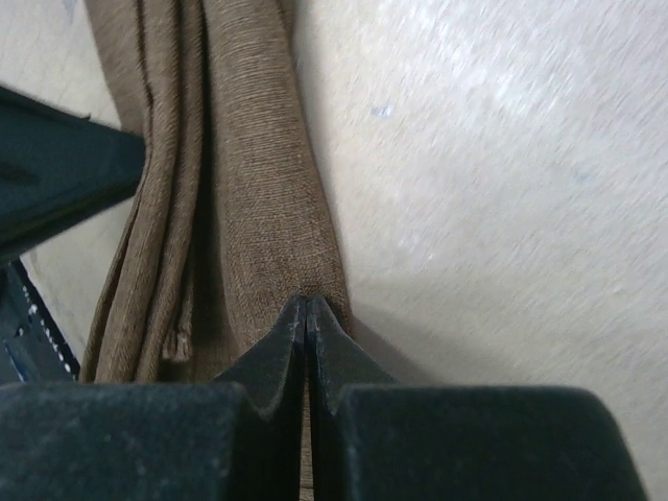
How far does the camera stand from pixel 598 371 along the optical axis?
111 mm

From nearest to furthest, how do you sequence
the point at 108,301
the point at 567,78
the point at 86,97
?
the point at 567,78
the point at 108,301
the point at 86,97

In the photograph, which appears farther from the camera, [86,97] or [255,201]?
[86,97]

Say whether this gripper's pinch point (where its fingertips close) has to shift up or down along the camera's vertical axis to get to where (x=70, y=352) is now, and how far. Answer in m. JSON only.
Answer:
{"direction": "down", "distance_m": 0.047}

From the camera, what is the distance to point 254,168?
0.145 meters

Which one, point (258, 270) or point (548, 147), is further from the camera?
point (258, 270)

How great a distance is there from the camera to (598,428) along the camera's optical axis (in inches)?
1.30

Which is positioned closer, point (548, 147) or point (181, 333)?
point (548, 147)

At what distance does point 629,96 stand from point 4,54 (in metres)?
0.330

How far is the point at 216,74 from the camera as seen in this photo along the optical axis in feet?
0.486

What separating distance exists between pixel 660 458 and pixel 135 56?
0.192 m

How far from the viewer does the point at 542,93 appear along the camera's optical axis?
0.110m

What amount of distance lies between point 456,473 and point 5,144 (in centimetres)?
14.8

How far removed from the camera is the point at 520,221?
117 millimetres

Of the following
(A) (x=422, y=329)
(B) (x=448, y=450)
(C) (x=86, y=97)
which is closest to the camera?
(B) (x=448, y=450)

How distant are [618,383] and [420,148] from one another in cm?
7.7

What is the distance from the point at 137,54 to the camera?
15.4 centimetres

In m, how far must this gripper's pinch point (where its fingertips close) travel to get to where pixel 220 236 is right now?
0.040

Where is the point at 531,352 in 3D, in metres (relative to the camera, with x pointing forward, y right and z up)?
(0.120, 0.051, -0.026)

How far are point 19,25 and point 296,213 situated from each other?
0.236 meters

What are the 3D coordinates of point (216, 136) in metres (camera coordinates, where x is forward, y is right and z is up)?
(0.153, -0.040, 0.039)

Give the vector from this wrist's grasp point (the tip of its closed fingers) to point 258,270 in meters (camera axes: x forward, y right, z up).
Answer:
(0.002, -0.016, 0.011)

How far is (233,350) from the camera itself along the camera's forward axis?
6.80 inches

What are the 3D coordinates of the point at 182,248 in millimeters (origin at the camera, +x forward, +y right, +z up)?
(156, -53, 1)

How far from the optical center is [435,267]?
0.131 metres

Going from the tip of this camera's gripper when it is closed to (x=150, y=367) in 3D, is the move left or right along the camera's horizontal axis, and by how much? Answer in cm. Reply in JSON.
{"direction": "left", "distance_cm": 5.6}

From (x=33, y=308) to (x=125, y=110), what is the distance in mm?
199
